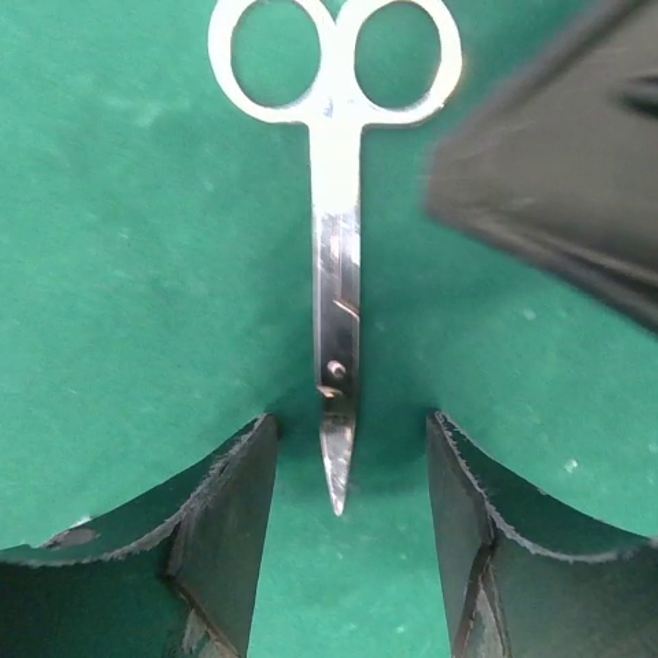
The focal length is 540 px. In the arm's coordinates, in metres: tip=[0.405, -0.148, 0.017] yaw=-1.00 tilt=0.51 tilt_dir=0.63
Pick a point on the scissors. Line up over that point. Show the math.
Scissors: at (335, 108)
Where the gripper would land: (352, 421)
Error right in the picture ≈ -0.003 m
Error up in the picture ≈ 0.080 m
Picture right, in the arm's axes = (cos(yaw), sin(yaw)) = (cos(-1.00), sin(-1.00)) = (0.540, -0.841)
Picture up, in the arm's axes = (-sin(yaw), cos(yaw)) = (0.841, 0.540)
Move = error right * picture right + error up * picture up = -0.003 * (0.540, -0.841) + 0.080 * (0.841, 0.540) = (0.066, 0.046) m
Goal = tip + move = (0.405, -0.148) + (0.066, 0.046) = (0.471, -0.102) m
Distance to move = sqrt(0.066^2 + 0.046^2) = 0.080 m
Already lined up (within 0.02 m)? 0.080 >= 0.02, so no
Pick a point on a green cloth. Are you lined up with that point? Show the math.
Green cloth: at (124, 266)
Where the gripper would land: (352, 421)
Error right in the picture ≈ -0.057 m
Error up in the picture ≈ 0.043 m
Picture right, in the arm's axes = (cos(yaw), sin(yaw)) = (cos(-1.00), sin(-1.00)) = (0.540, -0.841)
Picture up, in the arm's axes = (-sin(yaw), cos(yaw)) = (0.841, 0.540)
Move = error right * picture right + error up * picture up = -0.057 * (0.540, -0.841) + 0.043 * (0.841, 0.540) = (0.005, 0.071) m
Goal = tip + move = (0.405, -0.148) + (0.005, 0.071) = (0.410, -0.077) m
Distance to move = sqrt(0.005^2 + 0.071^2) = 0.071 m
Lined up (within 0.02 m)? 0.071 >= 0.02, so no
